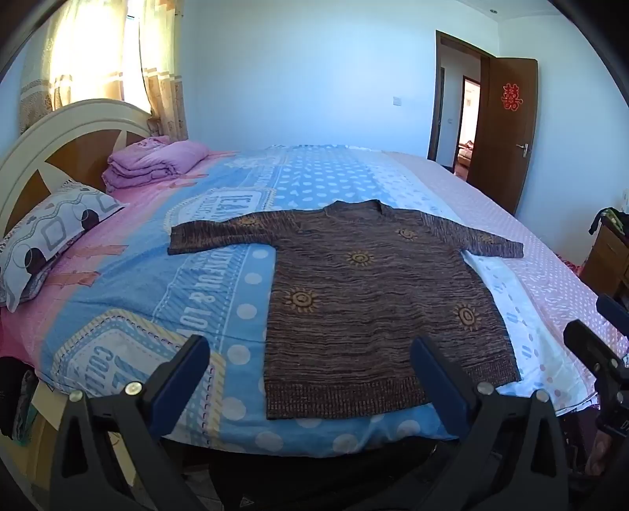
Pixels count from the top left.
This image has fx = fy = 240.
[INFO] distant one of the spot at (386, 158), the spot at (270, 291): The spot at (386, 158).
[INFO] the spot at (270, 291) to the spot at (236, 419) straight line: 203 mm.
[INFO] point-to-point distance the spot at (283, 282)–the spot at (377, 321): 162 mm.
[INFO] further back: the spot at (283, 282) or the spot at (209, 412): The spot at (283, 282).
[INFO] depth reading for the spot at (377, 321): 321 mm.
[INFO] Euclidean distance the spot at (386, 158) to the spot at (209, 412): 1404 mm.
